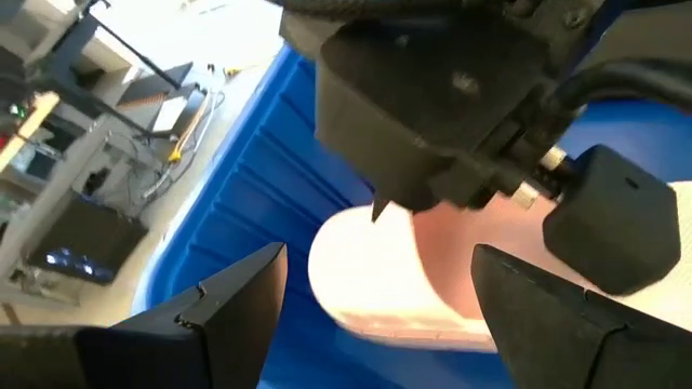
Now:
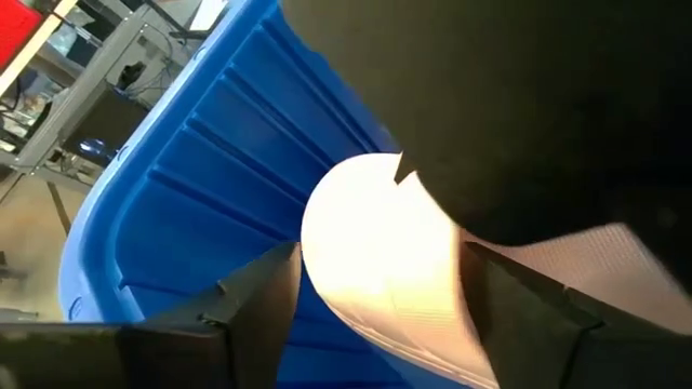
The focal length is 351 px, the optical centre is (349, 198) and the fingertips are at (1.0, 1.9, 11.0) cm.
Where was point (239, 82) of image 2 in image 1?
[247, 171]
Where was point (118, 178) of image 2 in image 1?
[166, 256]
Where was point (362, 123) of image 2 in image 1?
[336, 187]
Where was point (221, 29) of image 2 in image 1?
[233, 137]
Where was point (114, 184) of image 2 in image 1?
[163, 260]
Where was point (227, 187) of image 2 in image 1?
[245, 250]
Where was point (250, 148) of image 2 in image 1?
[259, 218]
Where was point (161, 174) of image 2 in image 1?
[198, 247]
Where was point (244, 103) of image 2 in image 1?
[252, 185]
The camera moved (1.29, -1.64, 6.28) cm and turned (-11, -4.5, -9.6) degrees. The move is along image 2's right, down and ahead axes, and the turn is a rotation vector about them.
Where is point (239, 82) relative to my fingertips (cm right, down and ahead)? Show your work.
Match in image 1: (247, 171)
Lens distortion: small
With the camera's turn undone = (247, 171) rotated by (11, 4.5, 9.6) degrees = (285, 88)
Shift in x = 285 - 239 = 46 px
Pixels from centre = 285 - 349 = -64 px
Depth = (focal length × move right - pixels from centre × move ahead) / shift = (351 × 1.29 - (-64) × 6.28) / 46 = (452.79 - (-401.92)) / 46 = 854.71 / 46 = 18.6 cm
Right of the camera = (x - centre x) × depth / focal length = (239 - 349) × 18.6 / 351 = -5.8 cm
Down from the camera = (y - centre y) × depth / focal length = (82 - 198) × 18.6 / 351 = -6.1 cm
Offset = (right, down, depth) - fingertips = (-5.8, -6.1, 18.6) - (1.0, 1.9, 11.0) = (-6.8, -8.0, 7.6) cm
Would the fingertips close on that exact spot? no
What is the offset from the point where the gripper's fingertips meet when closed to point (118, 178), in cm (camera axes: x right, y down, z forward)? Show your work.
Match in image 1: (166, 256)
Lens distortion: small
With the camera's turn undone = (166, 256) rotated by (11, 4.5, 9.6) degrees = (199, 160)
Shift in x = 199 - 118 = 81 px
Pixels from centre = 199 - 349 = -150 px
Depth = (focal length × move right - pixels from centre × move ahead) / shift = (351 × 1.29 - (-150) × 6.28) / 81 = (452.79 - (-942)) / 81 = 1394.79 / 81 = 17.2 cm
Right of the camera = (x - centre x) × depth / focal length = (118 - 349) × 17.2 / 351 = -11.3 cm
Down from the camera = (y - centre y) × depth / focal length = (178 - 198) × 17.2 / 351 = -1.0 cm
Offset = (right, down, depth) - fingertips = (-11.3, -1.0, 17.2) - (1.0, 1.9, 11.0) = (-12.3, -2.9, 6.2) cm
Would the fingertips close on that exact spot? no
